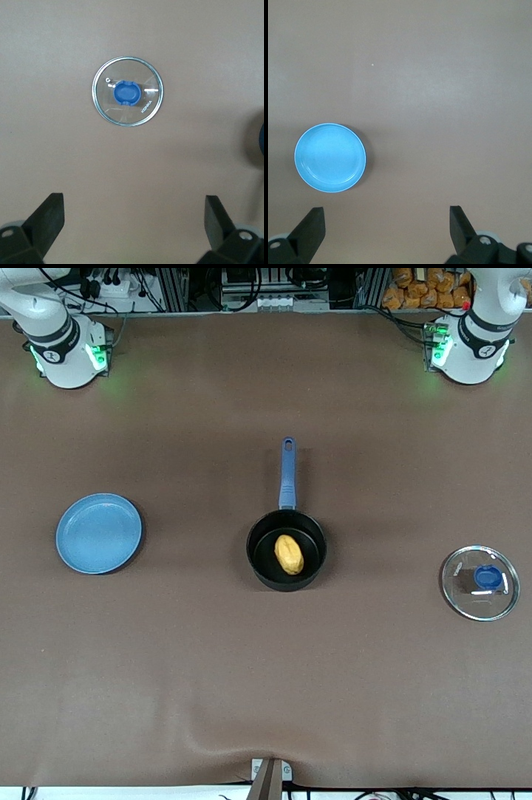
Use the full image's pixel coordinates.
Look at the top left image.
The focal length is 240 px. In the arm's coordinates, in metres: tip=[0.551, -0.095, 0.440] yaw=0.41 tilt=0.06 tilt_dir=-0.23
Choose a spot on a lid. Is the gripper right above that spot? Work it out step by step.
Lid: at (128, 93)
Spot straight below the gripper: (137, 121)
Offset right in the picture ≈ -0.019 m
Offset up in the picture ≈ 0.074 m
Picture right, in the arm's axes = (cos(yaw), sin(yaw)) = (cos(0.41), sin(0.41)) = (0.917, 0.399)
Picture up, in the arm's axes = (-sin(yaw), cos(yaw)) = (-0.399, 0.917)
Move = offset right × picture right + offset up × picture up = -0.019 × (0.917, 0.399) + 0.074 × (-0.399, 0.917) = (-0.047, 0.060) m
Target = tip + move = (0.551, -0.095) + (-0.047, 0.060) = (0.504, -0.035) m
Distance to move = √((-0.047)² + 0.060²) = 0.076 m
Lined up (within 0.02 m)? 0.076 ≥ 0.02, so no
